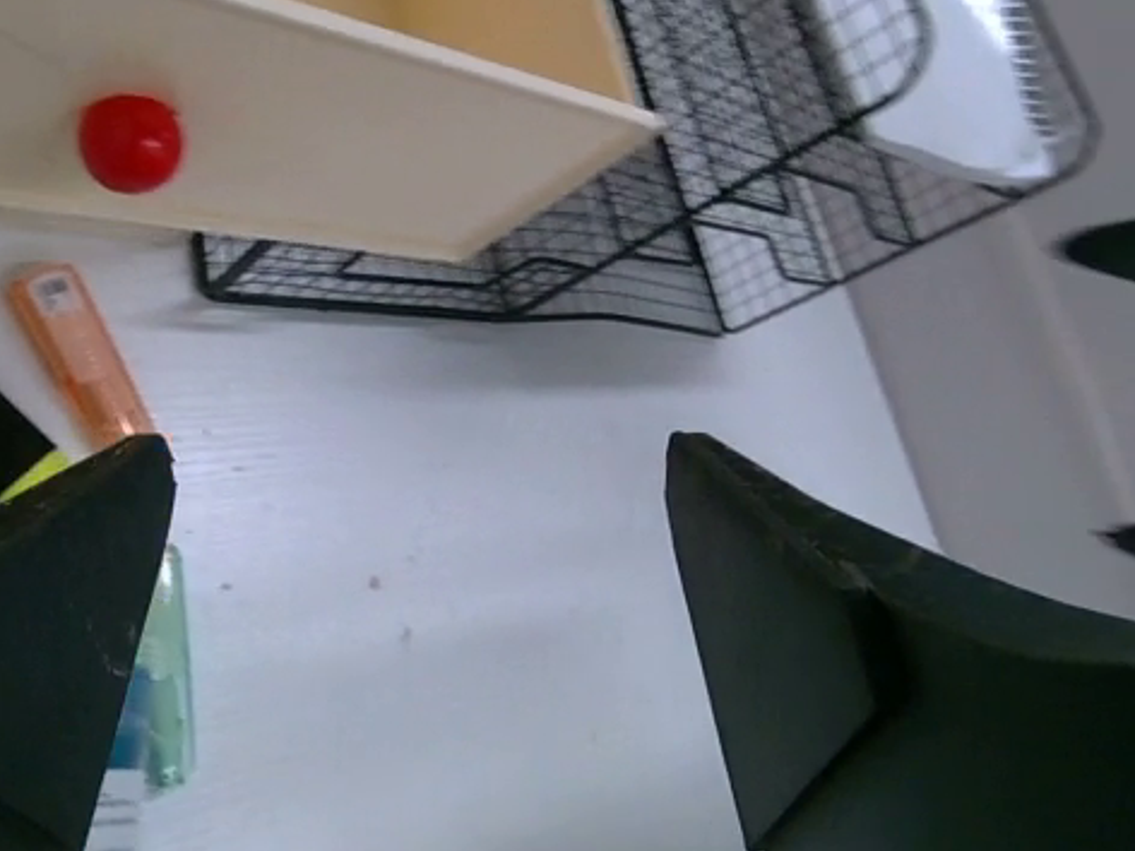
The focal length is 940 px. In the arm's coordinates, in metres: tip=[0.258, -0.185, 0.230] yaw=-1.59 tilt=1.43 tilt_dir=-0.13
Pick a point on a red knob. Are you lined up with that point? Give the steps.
Red knob: pixel (131, 133)
Where the gripper would land if it went straight down: (5, 662)
Error right in the image ≈ -0.046 m, ignoring height (the point only appears right of the landing spot because of the viewpoint)
Error up in the image ≈ 0.056 m
Image right, in the arm's axes = (cos(yaw), sin(yaw)) = (cos(-1.59), sin(-1.59)) = (-0.019, -1.000)
Image up, in the arm's axes = (-sin(yaw), cos(yaw)) = (1.000, -0.019)
Move = error right × image right + error up × image up = -0.046 × (-0.019, -1.000) + 0.056 × (1.000, -0.019) = (0.057, 0.045) m
Target = tip + move = (0.258, -0.185) + (0.057, 0.045) = (0.315, -0.140) m
Length of the move = √(0.057² + 0.045²) = 0.073 m
Lined up (within 0.02 m)? 0.073 ≥ 0.02, so no
